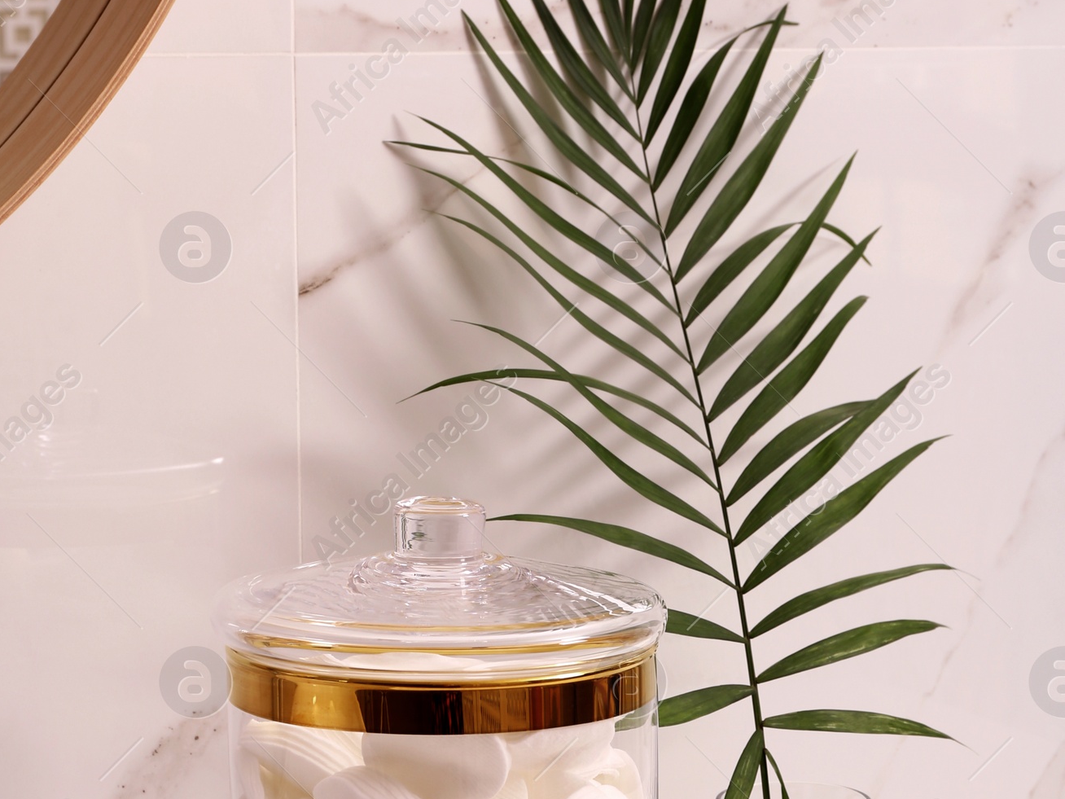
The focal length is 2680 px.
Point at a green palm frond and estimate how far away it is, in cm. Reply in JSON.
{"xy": [685, 317], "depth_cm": 108.5}
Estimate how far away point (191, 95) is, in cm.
100.1
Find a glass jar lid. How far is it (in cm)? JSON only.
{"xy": [432, 618], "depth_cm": 87.7}
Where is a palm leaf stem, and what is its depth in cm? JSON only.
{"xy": [753, 673], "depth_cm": 104.1}
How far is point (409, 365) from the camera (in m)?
1.044
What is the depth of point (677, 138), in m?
1.047
